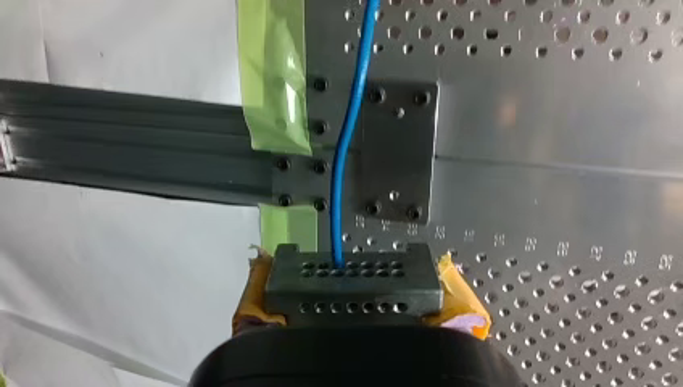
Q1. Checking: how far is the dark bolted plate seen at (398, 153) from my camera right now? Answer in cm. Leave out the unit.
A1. 33.4

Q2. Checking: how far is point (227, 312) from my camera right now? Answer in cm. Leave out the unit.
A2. 43.9

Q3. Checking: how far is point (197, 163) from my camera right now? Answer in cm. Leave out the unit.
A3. 40.7

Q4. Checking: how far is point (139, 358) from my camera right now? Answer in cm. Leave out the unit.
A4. 50.3

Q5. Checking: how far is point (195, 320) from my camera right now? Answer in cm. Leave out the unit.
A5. 45.6

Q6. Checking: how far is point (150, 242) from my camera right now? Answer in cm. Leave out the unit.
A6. 44.3

